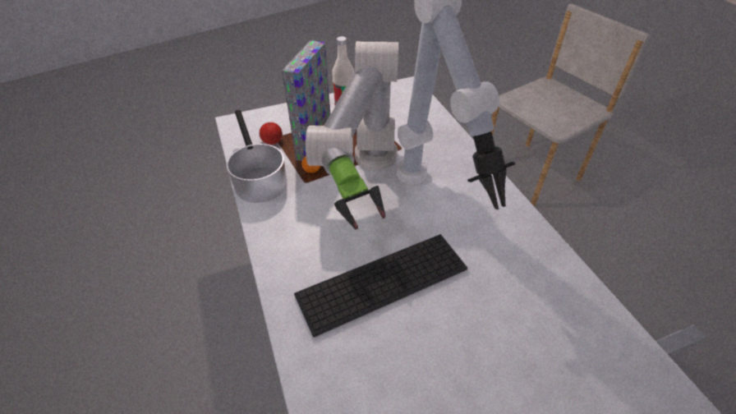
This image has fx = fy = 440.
distance camera the keyboard seen at 377,284
Round it.
1.1 m
please estimate depth for the pot seen at 256,167
Round it.
1.5 m
how far is the pot seen at 256,167 from the keyboard seen at 377,284 in real life
Round it.
0.6 m
So how far away from us is the spot at 90,323 in this picture? Round it.
1.9 m
How far away does the box seen at 306,93 sit from the point where this was shot? Round it.
1.3 m
Say whether the spot at 434,31 sits closer to the lens than the spot at 606,216 does.
Yep
